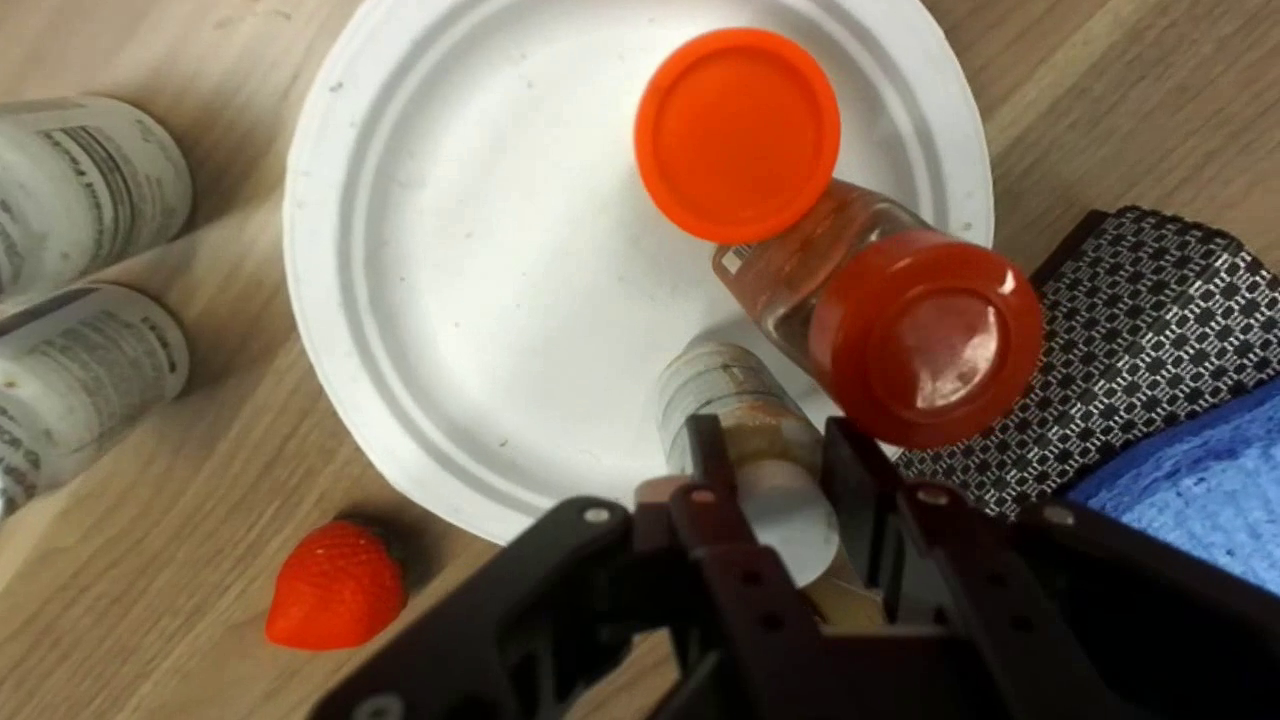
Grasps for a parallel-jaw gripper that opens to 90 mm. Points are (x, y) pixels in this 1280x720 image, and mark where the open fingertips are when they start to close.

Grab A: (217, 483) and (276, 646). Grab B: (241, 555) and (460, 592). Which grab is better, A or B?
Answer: B

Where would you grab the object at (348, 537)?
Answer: [[266, 530], [439, 594]]

